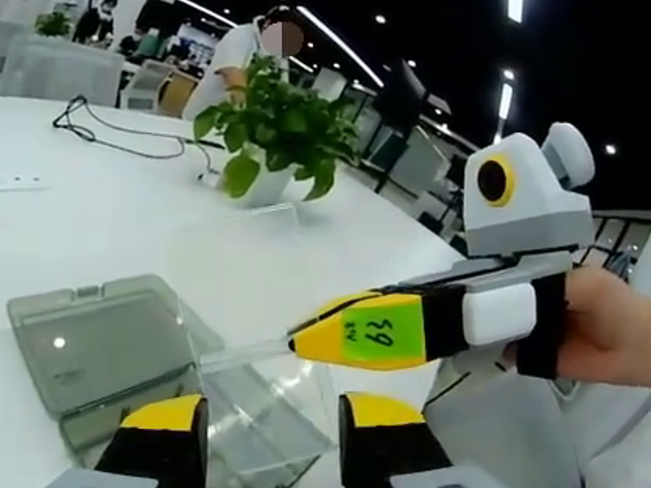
Given the point at (80, 91) and the point at (374, 80), return the one closer to the camera.
=> The point at (80, 91)
Report the depth difference of the point at (432, 247) with respect to the point at (548, 233).
=> Approx. 123.1 centimetres
Hey, which is nearer the camera, the point at (231, 55) or the point at (147, 474)?
=> The point at (147, 474)
Is the point at (173, 432) out past 6 centimetres from the camera? (Y/N)
=> Y
